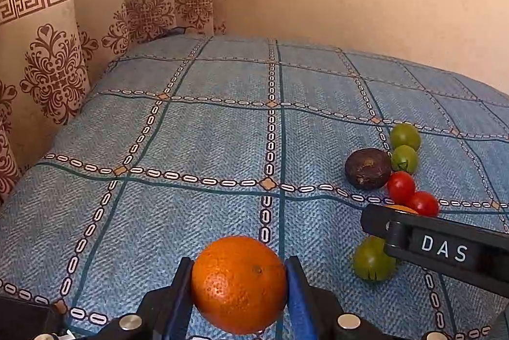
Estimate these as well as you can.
If x-coordinates increased from the right edge toward the left edge, would the dark phone have a lower x-coordinate than the orange located at (238, 276)? Answer in JSON.
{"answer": "no"}

Pulled directly away from the camera, would the dark brown fruit located at (368, 167) lead the way ahead of the orange located at (238, 276)? Answer in JSON.
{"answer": "yes"}

A vertical line sweeps across the photo from right to left. Which does it reach last, the red tomato located at (422, 202) or the orange located at (238, 276)? Answer in JSON.
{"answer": "the orange"}

Would pushing the red tomato located at (422, 202) toward the dark phone send it rightward in this image? Answer in JSON.
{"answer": "no"}

Cutting away the image from the bottom up, is the red tomato located at (422, 202) gone before the orange located at (238, 276)? Answer in JSON.
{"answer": "no"}

Sorting items by how far they are from the camera, closest first, does the red tomato located at (422, 202) come after the dark phone? Answer in JSON.
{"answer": "yes"}

